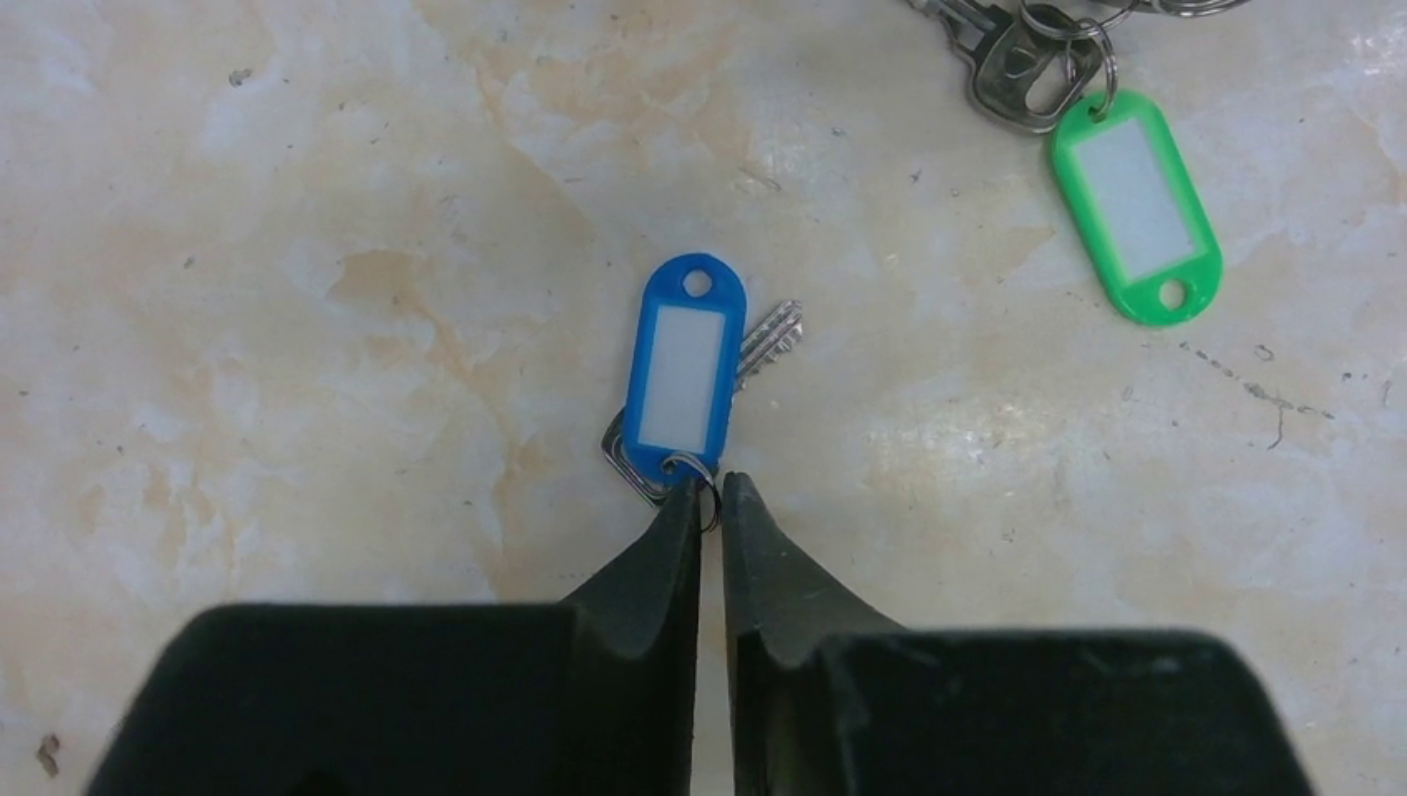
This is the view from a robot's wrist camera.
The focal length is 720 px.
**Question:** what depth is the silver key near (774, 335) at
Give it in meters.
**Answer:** approximately 0.153 meters

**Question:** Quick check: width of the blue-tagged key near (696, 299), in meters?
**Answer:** approximately 0.022 meters

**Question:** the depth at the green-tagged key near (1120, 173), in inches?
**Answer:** approximately 5.6 inches

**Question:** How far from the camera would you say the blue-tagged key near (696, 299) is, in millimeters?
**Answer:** approximately 153 millimeters

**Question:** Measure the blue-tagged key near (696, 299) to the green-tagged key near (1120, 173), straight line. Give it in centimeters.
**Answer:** approximately 8.9 centimeters

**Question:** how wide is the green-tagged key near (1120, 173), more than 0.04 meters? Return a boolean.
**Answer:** false

